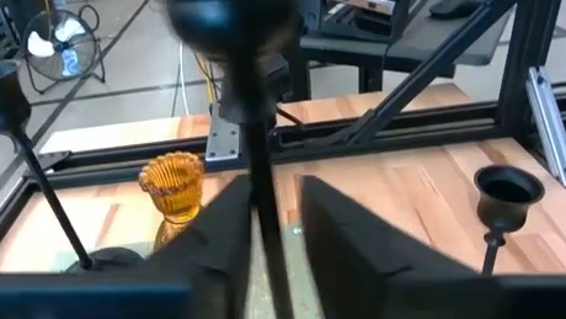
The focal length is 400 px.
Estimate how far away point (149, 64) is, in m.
3.311
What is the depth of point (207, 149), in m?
0.610
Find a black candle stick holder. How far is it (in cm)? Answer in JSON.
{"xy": [510, 186], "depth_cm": 22.0}
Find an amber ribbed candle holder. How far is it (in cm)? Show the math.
Location: (172, 174)
Edges: (171, 153), (171, 222)
Span in the image = 222 - 153 = 69 px
True span ~ 4.2 cm
Depth = focal length * true span / span in the image = 400 * 4.2 / 69 = 24.3 cm
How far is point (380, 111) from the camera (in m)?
0.554
